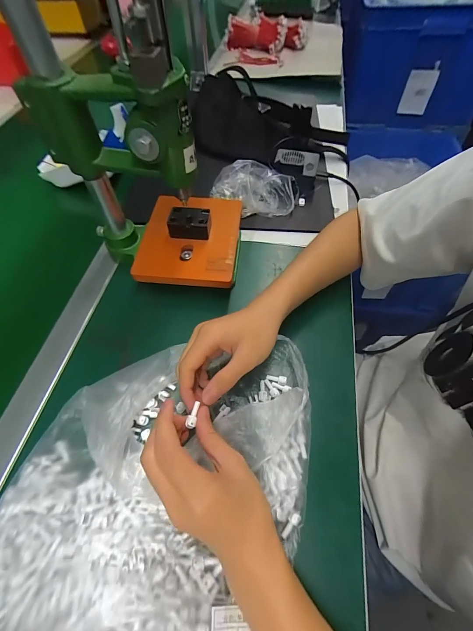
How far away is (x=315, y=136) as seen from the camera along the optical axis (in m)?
0.573

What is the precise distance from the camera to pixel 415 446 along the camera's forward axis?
338 millimetres

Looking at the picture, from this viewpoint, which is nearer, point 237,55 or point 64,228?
point 64,228

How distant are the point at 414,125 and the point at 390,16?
0.291 m

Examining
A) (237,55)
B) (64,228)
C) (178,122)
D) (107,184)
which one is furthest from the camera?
(237,55)

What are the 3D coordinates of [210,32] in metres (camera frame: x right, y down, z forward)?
(-0.132, -1.415, 1.435)

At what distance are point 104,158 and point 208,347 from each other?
23.9 cm

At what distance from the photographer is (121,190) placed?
0.520 metres

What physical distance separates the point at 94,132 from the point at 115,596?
419mm

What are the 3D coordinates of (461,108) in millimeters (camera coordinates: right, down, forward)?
(645, -593, 821)

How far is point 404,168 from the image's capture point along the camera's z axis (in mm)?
928

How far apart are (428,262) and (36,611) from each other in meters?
0.453

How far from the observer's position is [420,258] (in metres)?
0.296

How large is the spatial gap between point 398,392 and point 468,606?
0.197 meters

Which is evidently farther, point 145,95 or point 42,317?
point 42,317

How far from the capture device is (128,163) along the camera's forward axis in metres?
0.311

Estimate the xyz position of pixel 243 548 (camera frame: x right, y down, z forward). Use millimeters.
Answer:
(5, 168, 207)

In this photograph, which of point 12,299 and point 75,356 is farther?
point 12,299

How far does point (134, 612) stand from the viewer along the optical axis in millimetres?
209

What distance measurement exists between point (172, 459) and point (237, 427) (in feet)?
0.310

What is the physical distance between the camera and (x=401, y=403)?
350mm

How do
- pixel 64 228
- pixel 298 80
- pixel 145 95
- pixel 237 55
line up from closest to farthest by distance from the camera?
1. pixel 145 95
2. pixel 64 228
3. pixel 298 80
4. pixel 237 55

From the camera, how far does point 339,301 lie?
0.404 m
